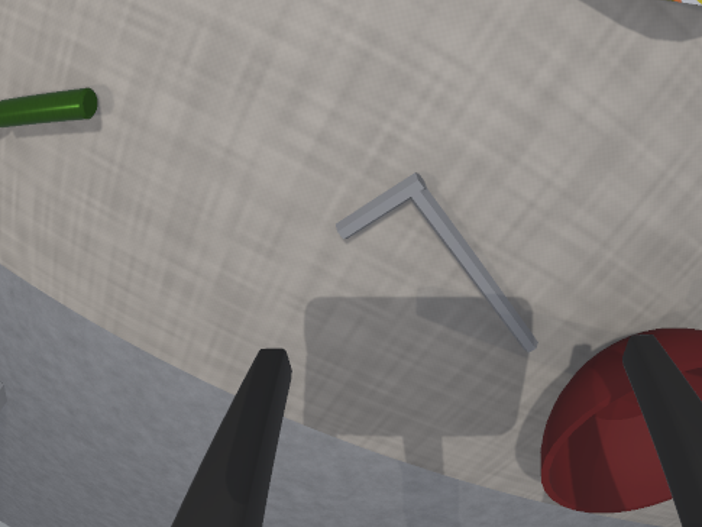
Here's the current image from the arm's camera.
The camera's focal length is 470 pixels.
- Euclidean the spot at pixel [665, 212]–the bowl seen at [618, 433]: 10.6 cm
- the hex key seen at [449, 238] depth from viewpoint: 13.9 cm
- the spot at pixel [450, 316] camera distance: 16.2 cm
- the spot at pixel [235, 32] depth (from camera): 12.0 cm
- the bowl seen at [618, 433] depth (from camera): 17.6 cm
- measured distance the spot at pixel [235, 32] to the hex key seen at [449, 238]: 8.7 cm
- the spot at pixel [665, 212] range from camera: 12.8 cm
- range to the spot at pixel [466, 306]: 15.9 cm
